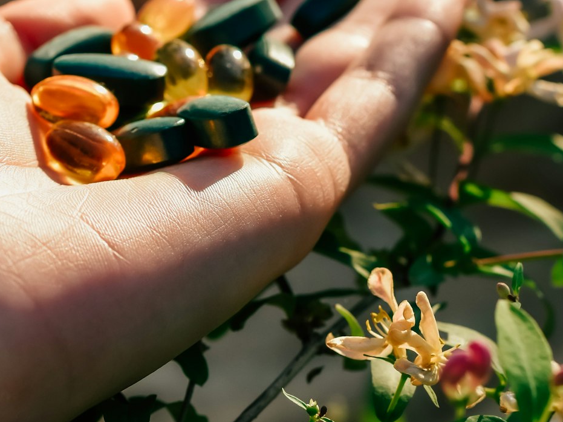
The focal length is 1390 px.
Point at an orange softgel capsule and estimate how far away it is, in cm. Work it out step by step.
Pixel: (74, 100)
Edges: (31, 92), (118, 108)
Size in pixels = sqrt((118 - 31)^2 + (108 - 92)^2) = 88 px
Physical size: about 1.6 cm
Distance = focal length * physical size / size in pixels = 1390 * 1.6 / 88 = 25.3 cm
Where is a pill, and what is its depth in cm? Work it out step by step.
Pixel: (118, 77)
Edges: (56, 58), (162, 89)
Size in pixels = sqrt((162 - 56)^2 + (89 - 58)^2) = 110 px
Physical size: about 2.0 cm
Distance = focal length * physical size / size in pixels = 1390 * 2.0 / 110 = 25.3 cm
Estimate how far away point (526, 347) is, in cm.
17.4
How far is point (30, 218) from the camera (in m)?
0.22
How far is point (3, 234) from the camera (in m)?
0.22
